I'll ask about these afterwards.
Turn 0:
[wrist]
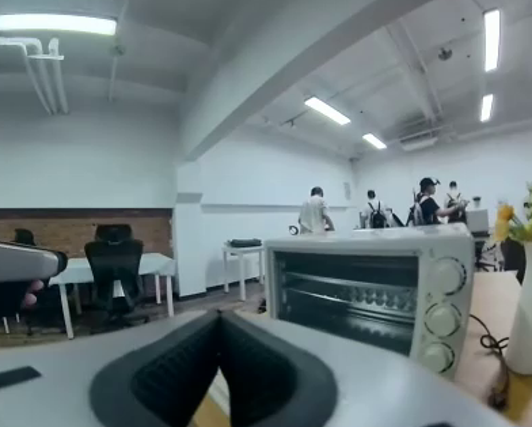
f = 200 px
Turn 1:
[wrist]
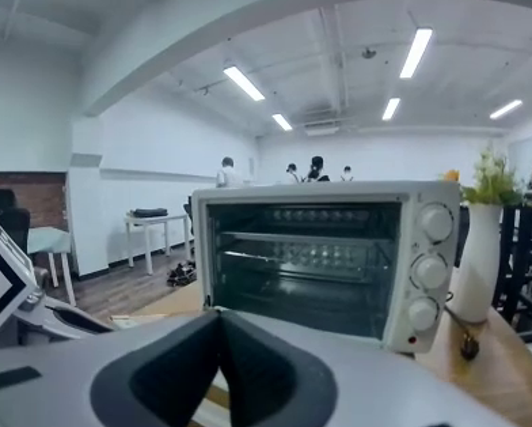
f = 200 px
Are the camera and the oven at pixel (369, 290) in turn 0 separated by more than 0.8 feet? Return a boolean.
True
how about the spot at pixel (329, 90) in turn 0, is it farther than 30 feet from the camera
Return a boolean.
False
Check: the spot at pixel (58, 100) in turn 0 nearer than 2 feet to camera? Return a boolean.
False
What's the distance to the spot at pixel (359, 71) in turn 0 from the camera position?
Approximately 9.9 feet
